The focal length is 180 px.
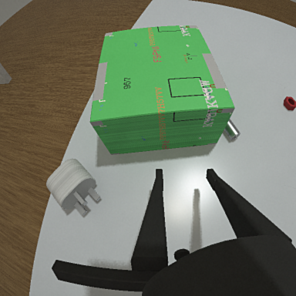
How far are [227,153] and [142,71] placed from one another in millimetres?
131

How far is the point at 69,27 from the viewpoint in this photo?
1814 millimetres

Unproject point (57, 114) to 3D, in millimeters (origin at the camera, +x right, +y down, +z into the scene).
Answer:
(-650, -237, 1201)

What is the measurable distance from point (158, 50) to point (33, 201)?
3.696ft

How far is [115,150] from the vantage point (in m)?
0.201

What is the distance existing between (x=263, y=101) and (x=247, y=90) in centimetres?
2.9

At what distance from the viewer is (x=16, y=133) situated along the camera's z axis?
46.36 inches

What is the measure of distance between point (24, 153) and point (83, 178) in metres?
1.228

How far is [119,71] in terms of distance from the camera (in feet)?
0.564

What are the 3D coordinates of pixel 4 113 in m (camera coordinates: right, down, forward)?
(-1.291, -0.311, 1.300)

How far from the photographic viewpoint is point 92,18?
1858 mm

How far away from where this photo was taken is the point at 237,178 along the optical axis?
0.612 feet

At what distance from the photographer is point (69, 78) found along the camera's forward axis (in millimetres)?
1358

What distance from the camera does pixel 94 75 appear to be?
1.329m

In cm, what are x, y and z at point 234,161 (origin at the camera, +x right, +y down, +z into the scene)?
(9.8, 1.6, 19.5)

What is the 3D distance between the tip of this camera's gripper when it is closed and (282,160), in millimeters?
140

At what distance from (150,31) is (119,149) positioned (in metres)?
0.153

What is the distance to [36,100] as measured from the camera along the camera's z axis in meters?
1.297

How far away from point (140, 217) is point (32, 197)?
1075 millimetres
